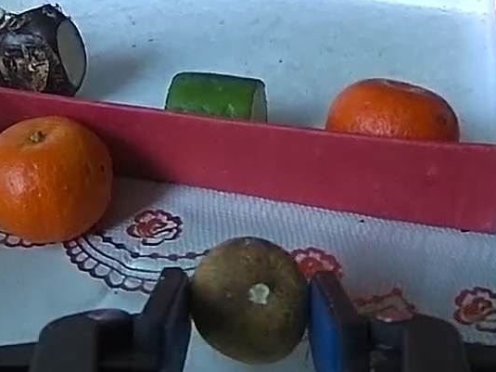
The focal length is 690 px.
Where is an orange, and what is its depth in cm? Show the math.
Location: (44, 175)
Opposite edges: (45, 117), (45, 243)
Apparent size = 243 - 117 = 126 px
Physical size ≈ 4.0 cm
Distance from the camera = focal length × physical size / apparent size = 690 × 4.0 / 126 = 21.9 cm
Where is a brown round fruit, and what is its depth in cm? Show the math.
Location: (250, 292)
Opposite edges: (248, 237), (248, 363)
Apparent size = 363 - 237 = 126 px
Physical size ≈ 2.5 cm
Distance from the camera = focal length × physical size / apparent size = 690 × 2.5 / 126 = 13.7 cm
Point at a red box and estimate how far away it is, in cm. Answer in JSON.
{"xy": [462, 184], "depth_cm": 20.4}
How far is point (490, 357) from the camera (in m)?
0.085
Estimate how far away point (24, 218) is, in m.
0.201
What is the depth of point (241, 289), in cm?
13.2
